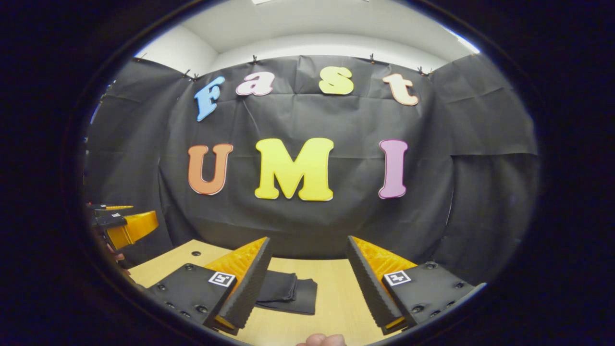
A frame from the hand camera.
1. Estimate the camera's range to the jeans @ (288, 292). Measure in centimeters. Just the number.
38.7
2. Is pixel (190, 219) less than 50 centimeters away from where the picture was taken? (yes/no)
no
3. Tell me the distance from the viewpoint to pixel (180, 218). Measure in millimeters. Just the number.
681
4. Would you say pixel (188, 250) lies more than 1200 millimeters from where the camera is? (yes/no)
no
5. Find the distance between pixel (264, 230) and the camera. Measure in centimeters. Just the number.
72.8
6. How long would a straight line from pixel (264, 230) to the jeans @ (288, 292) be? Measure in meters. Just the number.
0.401
